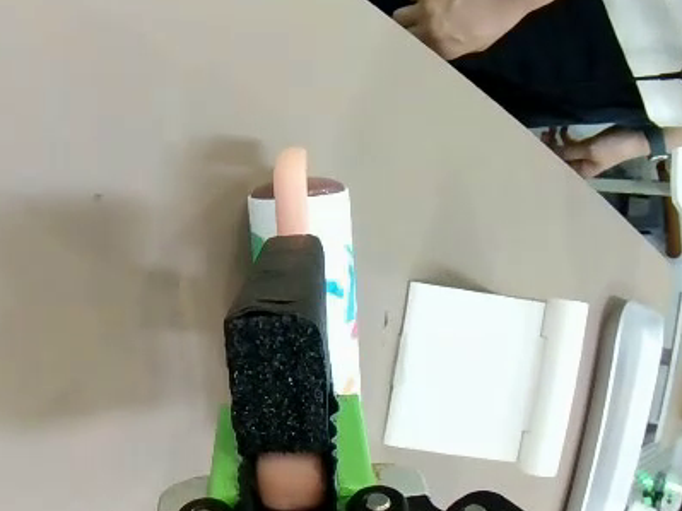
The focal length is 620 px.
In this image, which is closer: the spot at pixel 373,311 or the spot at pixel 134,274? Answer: That's the spot at pixel 134,274.
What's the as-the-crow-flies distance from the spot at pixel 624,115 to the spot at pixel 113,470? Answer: 62.6 centimeters
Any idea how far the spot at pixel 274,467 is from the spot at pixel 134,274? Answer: I get 13.4 centimeters.
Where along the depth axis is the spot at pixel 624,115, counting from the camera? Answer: 63.3 centimeters from the camera.
